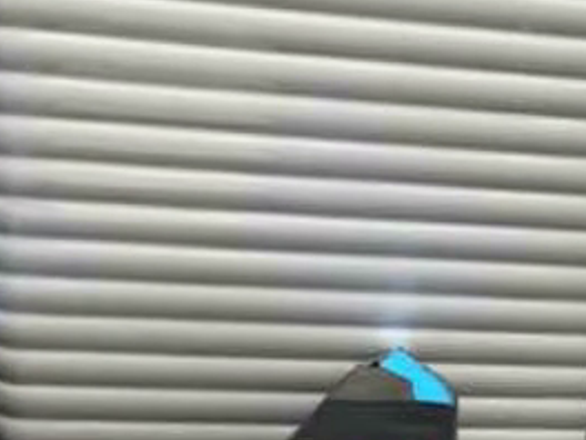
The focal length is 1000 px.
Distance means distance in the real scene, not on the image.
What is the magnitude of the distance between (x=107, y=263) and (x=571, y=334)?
90 mm

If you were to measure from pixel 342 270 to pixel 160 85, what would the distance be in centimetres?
4.6

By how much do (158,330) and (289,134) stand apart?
0.147 ft

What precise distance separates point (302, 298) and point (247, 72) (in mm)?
43

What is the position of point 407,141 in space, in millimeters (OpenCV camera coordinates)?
(21, -14, 181)

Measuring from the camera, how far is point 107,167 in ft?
0.599

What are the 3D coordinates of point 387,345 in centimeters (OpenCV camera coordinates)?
(1.8, 2.4, 19.3)

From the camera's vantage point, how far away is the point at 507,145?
0.595 feet

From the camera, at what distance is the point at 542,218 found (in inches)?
7.31

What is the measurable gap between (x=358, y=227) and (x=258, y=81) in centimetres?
3.2

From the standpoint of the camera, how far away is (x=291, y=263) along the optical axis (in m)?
0.188

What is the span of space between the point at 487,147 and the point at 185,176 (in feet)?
0.179

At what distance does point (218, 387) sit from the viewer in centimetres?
19.6

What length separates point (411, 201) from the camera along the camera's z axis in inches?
7.26

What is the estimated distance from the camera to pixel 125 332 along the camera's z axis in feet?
0.629

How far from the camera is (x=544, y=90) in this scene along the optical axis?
0.178 m

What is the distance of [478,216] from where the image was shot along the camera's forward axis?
185mm

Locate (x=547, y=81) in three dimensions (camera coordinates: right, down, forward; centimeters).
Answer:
(4.6, -2.5, 17.8)
